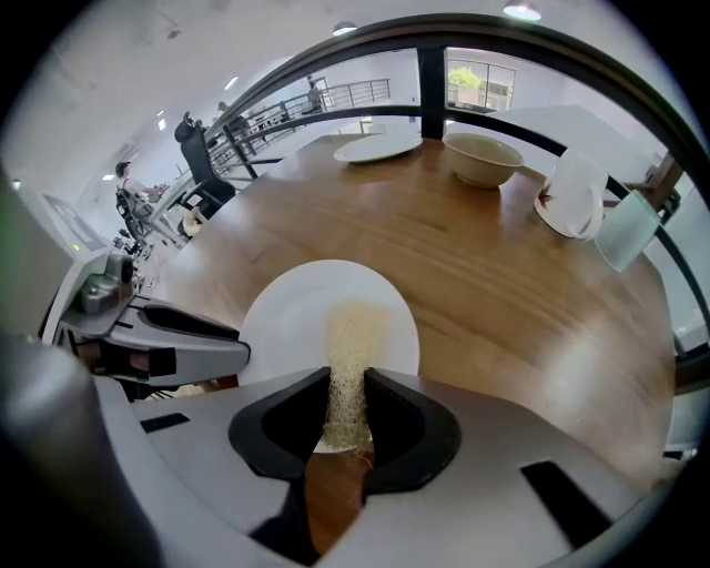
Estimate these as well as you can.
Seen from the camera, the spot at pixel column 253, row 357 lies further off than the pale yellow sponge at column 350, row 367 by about 3.2 centimeters.
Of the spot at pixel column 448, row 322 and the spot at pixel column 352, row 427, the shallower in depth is the spot at pixel column 352, row 427.
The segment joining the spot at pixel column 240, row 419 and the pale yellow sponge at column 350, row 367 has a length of 6.6 centimeters.
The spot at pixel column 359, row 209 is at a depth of 20.1 centimeters.
